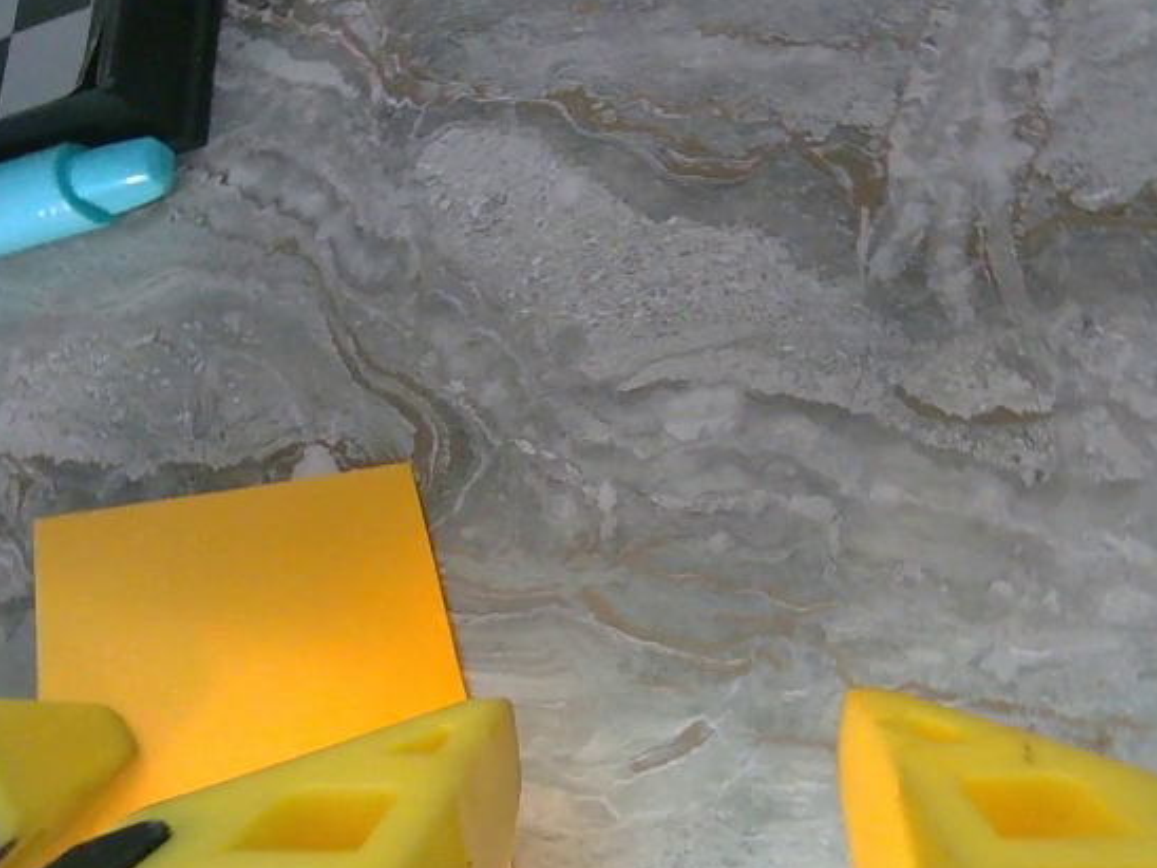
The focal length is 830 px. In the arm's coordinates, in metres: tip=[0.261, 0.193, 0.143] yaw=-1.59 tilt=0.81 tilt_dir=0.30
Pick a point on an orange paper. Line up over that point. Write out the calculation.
Orange paper: at (256, 628)
Where the gripper would land: (838, 710)
Error right in the picture ~ -0.150 m
Error up in the picture ~ 0.024 m
Picture right, in the arm's axes = (cos(yaw), sin(yaw)) = (cos(-1.59), sin(-1.59)) = (-0.019, -1.000)
Picture up, in the arm's axes = (-sin(yaw), cos(yaw)) = (1.000, -0.019)
Move = error right * picture right + error up * picture up = -0.150 * (-0.019, -1.000) + 0.024 * (1.000, -0.019) = (0.027, 0.150) m
Target = tip + move = (0.261, 0.193) + (0.027, 0.150) = (0.288, 0.343) m
Length of the move = sqrt(0.027**2 + 0.150**2) = 0.152 m
Already lined up (within 0.02 m)? 0.152 >= 0.02, so no
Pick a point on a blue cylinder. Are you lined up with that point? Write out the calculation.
Blue cylinder: at (64, 191)
Where the gripper would land: (838, 710)
Error right in the picture ~ -0.271 m
Error up in the picture ~ 0.191 m
Picture right, in the arm's axes = (cos(yaw), sin(yaw)) = (cos(-1.59), sin(-1.59)) = (-0.019, -1.000)
Picture up, in the arm's axes = (-sin(yaw), cos(yaw)) = (1.000, -0.019)
Move = error right * picture right + error up * picture up = -0.271 * (-0.019, -1.000) + 0.191 * (1.000, -0.019) = (0.196, 0.267) m
Target = tip + move = (0.261, 0.193) + (0.196, 0.267) = (0.457, 0.460) m
Length of the move = sqrt(0.196**2 + 0.267**2) = 0.331 m
Lined up (within 0.02 m)? 0.331 >= 0.02, so no
